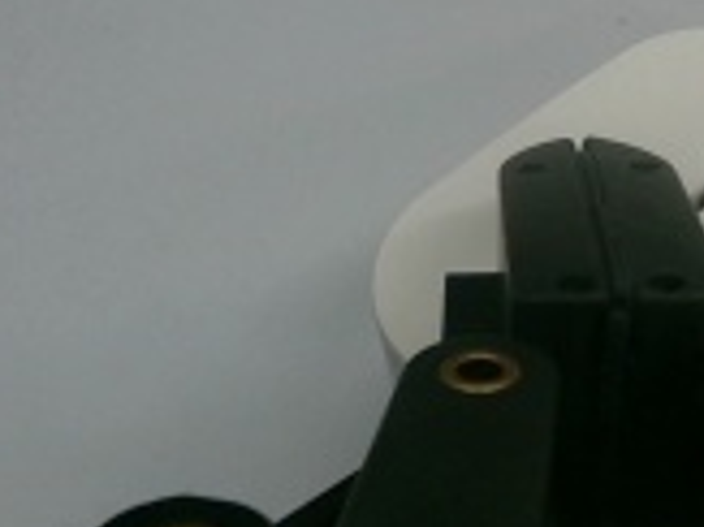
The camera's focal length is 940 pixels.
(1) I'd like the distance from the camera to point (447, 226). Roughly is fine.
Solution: 11 cm
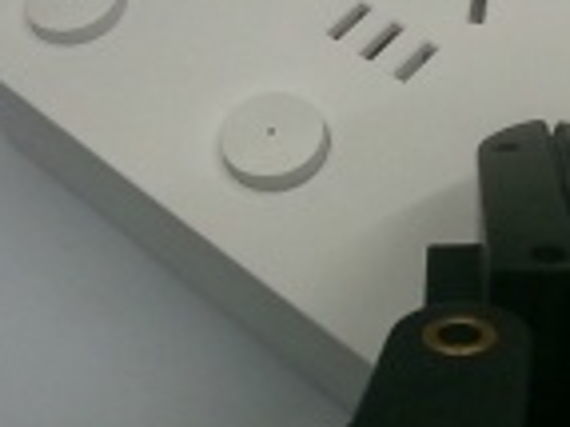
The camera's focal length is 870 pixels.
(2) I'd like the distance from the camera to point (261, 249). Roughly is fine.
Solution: 11 cm
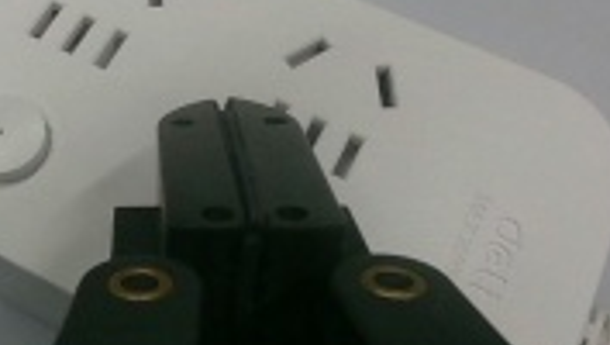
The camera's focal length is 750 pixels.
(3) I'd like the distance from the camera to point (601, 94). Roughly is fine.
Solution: 17 cm
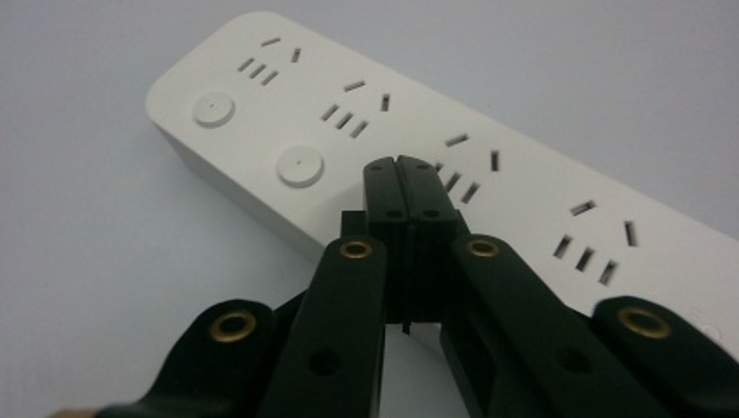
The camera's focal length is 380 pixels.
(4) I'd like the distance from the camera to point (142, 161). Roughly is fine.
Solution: 16 cm
